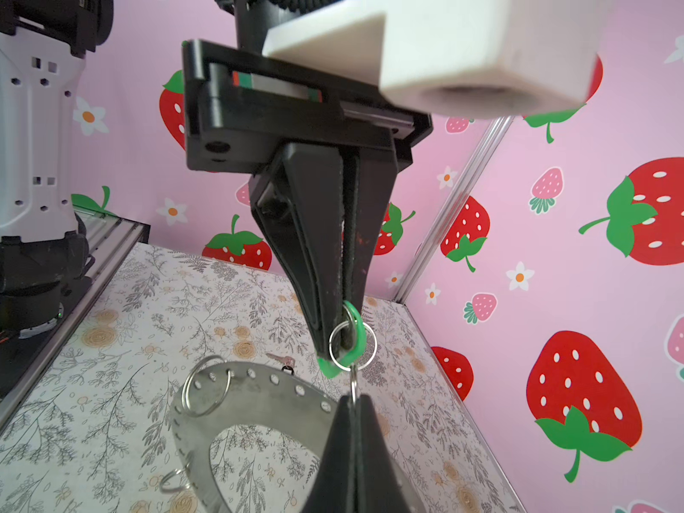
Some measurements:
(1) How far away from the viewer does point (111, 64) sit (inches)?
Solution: Approximately 21.3 inches.
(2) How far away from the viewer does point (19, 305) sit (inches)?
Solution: Approximately 14.4 inches.
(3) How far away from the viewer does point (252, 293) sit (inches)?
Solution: Approximately 25.7 inches.
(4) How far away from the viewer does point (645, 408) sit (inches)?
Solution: Approximately 16.0 inches.
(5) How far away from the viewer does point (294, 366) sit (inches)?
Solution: Approximately 21.1 inches.
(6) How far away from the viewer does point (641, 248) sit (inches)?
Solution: Approximately 17.6 inches.
